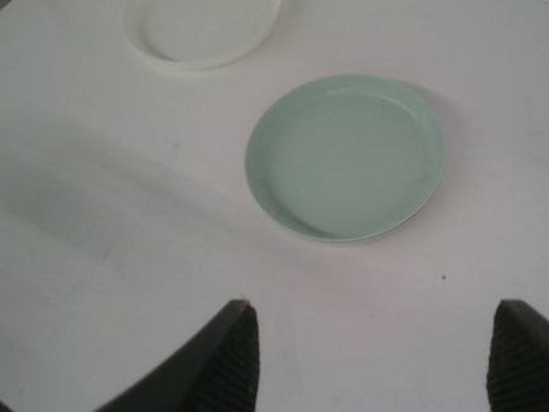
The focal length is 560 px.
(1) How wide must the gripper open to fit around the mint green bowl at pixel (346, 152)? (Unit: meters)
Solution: 0.185 meters wide.
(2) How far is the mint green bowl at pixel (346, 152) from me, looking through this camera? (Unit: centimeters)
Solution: Approximately 53.4 centimeters.
